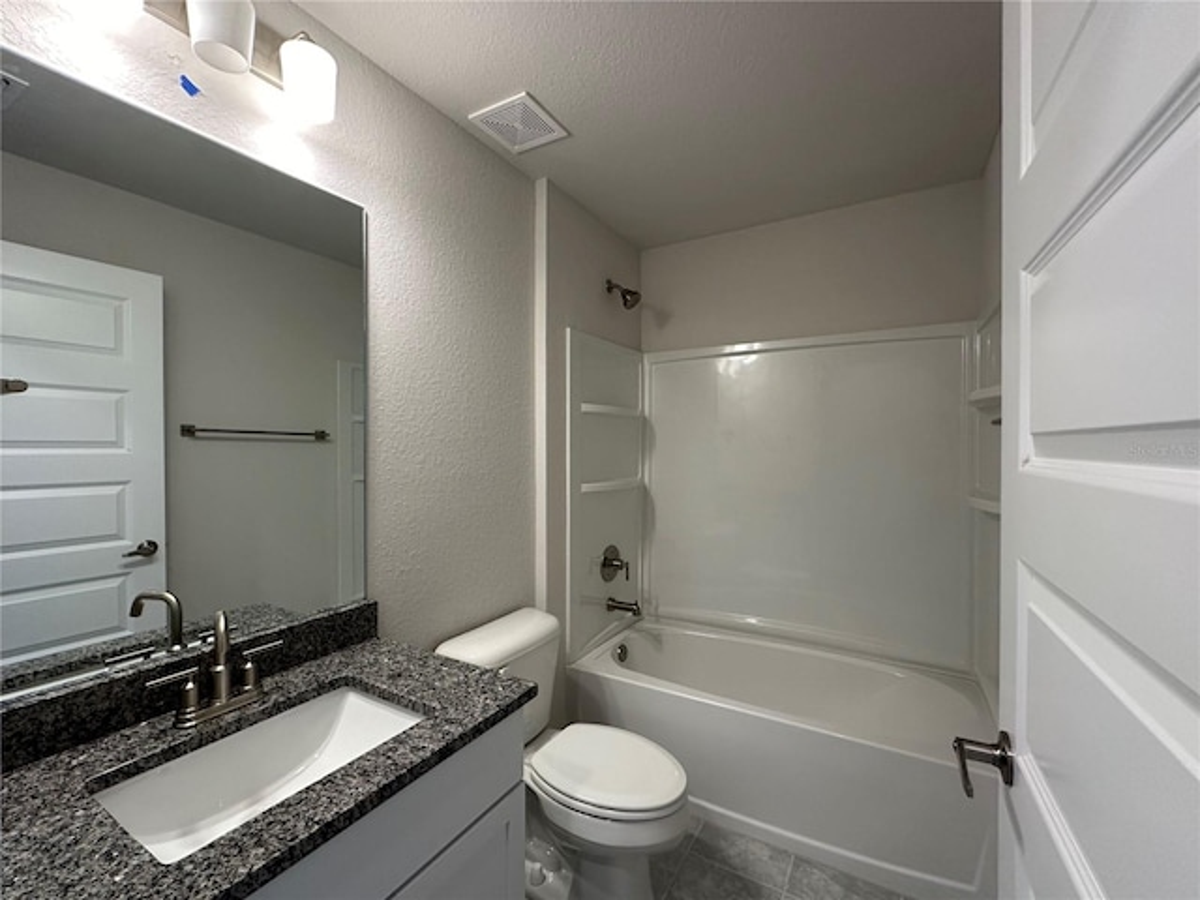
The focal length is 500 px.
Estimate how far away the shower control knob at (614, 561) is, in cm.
237.7
